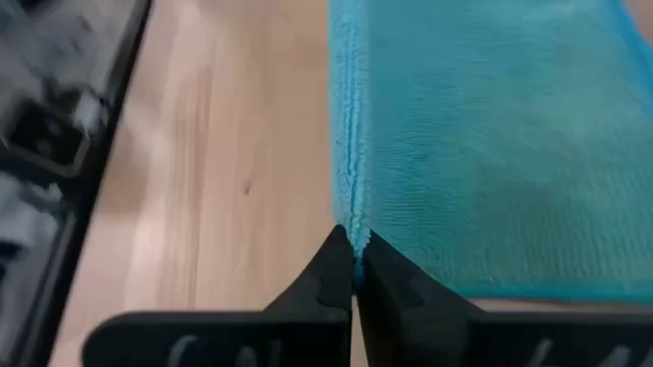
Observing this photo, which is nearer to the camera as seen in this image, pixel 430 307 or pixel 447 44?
pixel 430 307

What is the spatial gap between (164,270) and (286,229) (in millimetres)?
71

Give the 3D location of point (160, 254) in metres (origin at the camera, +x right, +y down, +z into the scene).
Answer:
(-0.089, 0.037, 0.178)

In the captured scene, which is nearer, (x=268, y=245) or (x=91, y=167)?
(x=268, y=245)

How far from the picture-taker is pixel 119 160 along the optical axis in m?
0.237

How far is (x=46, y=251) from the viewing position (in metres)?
0.210

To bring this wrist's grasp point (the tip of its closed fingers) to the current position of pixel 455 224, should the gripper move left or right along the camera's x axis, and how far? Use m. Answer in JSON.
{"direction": "right", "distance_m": 0.038}

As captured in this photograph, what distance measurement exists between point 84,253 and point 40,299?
0.106 ft

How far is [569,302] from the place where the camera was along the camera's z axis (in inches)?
4.11

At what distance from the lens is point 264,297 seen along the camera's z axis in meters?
0.143

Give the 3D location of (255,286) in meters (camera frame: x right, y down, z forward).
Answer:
(-0.031, 0.045, 0.147)

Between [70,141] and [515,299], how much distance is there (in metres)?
0.275

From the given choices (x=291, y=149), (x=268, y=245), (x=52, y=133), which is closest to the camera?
(x=268, y=245)

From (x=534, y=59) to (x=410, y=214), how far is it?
0.090m

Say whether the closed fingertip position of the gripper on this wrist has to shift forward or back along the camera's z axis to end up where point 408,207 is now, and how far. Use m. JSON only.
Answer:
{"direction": "forward", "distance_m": 0.024}

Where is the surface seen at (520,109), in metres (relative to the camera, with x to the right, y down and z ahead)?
(0.081, -0.031, 0.137)

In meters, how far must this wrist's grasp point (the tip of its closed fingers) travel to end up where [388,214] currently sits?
0.030

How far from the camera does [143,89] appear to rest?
27.3 cm

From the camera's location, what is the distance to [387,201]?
0.137 metres

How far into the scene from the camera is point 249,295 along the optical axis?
146 millimetres

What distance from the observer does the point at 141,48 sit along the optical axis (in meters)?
0.313

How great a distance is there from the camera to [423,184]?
0.136 meters

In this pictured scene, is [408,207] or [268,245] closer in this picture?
[408,207]

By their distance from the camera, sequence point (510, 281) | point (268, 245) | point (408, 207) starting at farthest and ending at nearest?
point (268, 245)
point (408, 207)
point (510, 281)

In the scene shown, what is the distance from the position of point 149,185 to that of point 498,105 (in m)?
0.201

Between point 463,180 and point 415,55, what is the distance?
0.074m

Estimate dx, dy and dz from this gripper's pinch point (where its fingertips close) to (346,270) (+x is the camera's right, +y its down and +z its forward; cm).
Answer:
(-0.6, 0.0, -3.8)
